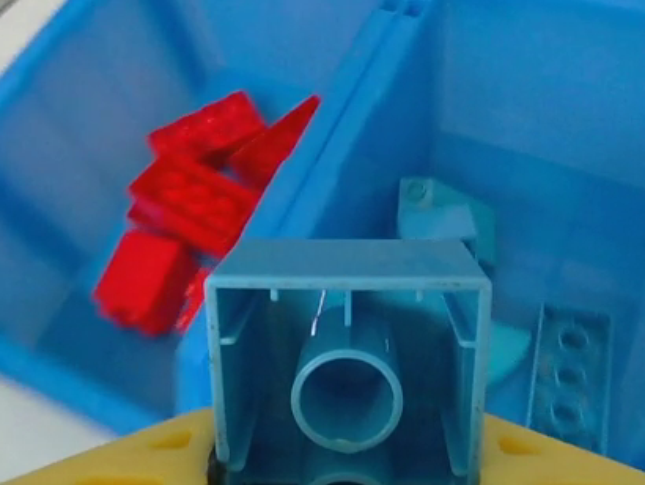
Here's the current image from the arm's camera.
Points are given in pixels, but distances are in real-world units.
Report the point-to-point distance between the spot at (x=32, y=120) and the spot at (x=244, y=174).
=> 10.6 cm
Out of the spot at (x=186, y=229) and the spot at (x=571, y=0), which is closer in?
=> The spot at (x=571, y=0)
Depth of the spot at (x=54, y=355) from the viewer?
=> 32.6 cm
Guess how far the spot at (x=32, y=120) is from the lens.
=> 28.4 cm
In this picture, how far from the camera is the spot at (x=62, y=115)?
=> 29.8 cm
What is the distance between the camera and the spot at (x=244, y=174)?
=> 33.5 cm
